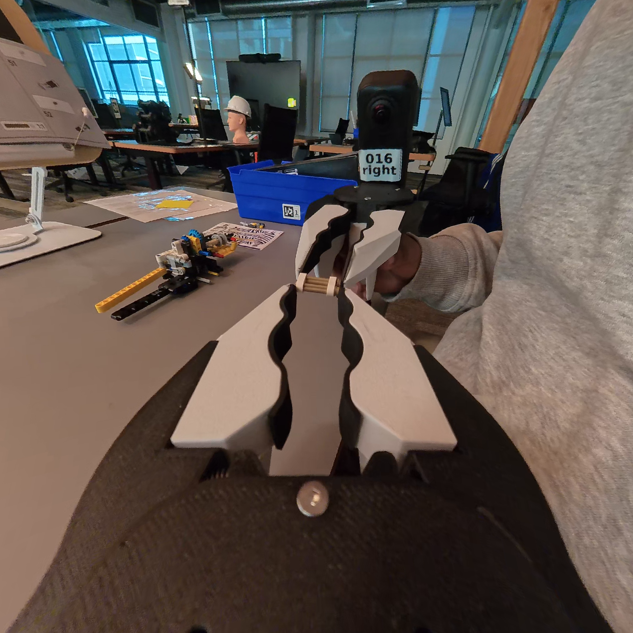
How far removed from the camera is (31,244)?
0.438 meters

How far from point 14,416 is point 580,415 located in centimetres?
35.1

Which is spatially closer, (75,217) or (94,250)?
(94,250)

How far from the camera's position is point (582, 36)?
0.167m

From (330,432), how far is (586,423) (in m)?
0.141

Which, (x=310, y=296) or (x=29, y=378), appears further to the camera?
(x=310, y=296)

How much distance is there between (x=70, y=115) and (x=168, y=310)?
0.382 m

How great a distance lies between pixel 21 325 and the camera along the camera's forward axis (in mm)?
279

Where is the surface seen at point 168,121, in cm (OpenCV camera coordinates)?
(-125.7, -166.1, 227.5)

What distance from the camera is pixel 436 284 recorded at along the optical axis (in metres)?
0.308

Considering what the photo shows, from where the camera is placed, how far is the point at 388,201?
0.224m

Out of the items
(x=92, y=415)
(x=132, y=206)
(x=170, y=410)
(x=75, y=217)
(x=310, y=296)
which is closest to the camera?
(x=170, y=410)

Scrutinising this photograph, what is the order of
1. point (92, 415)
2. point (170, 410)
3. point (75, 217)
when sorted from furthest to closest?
point (75, 217) → point (92, 415) → point (170, 410)

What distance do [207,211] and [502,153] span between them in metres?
2.690

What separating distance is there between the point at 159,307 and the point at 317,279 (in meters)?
0.253

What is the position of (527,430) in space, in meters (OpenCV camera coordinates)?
(0.109, 0.059, 0.138)

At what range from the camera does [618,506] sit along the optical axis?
98 millimetres

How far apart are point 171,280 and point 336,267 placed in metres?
0.225

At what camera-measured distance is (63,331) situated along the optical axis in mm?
274

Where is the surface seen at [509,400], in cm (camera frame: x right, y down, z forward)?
(11.4, 4.9, 15.8)

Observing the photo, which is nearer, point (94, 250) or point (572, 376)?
point (572, 376)

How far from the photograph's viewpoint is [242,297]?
0.344m

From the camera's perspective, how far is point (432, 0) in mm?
4524
